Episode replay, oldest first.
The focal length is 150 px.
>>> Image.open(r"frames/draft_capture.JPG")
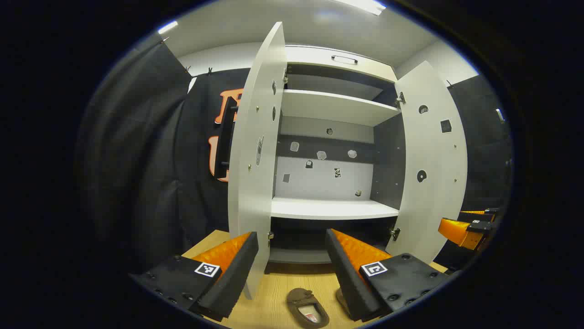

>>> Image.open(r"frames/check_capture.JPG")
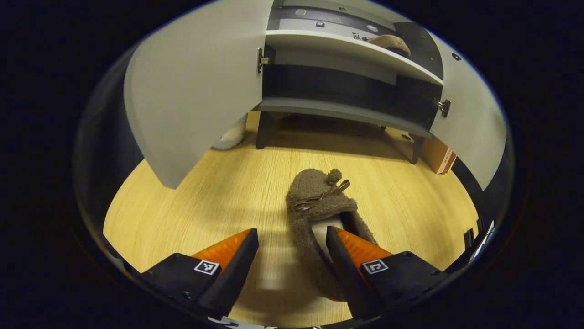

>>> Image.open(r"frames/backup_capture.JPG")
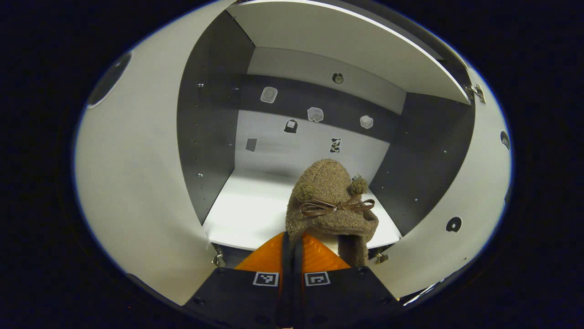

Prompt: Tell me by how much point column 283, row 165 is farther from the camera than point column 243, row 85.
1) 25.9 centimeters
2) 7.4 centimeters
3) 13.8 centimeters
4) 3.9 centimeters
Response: 3)

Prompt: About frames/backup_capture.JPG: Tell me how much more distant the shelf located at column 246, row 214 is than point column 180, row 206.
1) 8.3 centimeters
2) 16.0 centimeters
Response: 2)

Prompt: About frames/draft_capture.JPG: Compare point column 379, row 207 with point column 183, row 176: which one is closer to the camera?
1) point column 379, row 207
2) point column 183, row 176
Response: 1)

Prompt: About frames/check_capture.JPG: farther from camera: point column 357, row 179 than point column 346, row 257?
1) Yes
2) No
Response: 1)

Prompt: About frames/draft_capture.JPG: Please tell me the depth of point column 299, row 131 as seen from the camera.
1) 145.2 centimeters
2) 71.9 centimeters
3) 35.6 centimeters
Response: 2)

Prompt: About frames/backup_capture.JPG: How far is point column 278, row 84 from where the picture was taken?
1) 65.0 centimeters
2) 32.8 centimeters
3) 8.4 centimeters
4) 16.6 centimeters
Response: 2)

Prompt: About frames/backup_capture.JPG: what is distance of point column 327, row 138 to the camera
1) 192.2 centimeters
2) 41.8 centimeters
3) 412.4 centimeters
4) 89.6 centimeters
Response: 2)

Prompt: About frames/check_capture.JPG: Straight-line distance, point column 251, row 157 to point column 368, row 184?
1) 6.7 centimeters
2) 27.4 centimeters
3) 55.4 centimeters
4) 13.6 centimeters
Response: 2)

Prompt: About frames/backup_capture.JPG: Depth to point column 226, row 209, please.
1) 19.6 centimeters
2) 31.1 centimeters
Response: 2)

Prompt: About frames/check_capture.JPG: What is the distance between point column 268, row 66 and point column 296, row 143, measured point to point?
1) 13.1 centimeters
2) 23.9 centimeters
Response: 2)

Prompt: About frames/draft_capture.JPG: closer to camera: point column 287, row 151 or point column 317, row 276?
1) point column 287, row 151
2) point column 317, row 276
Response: 2)

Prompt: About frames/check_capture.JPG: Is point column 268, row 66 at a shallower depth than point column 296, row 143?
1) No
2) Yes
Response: 2)

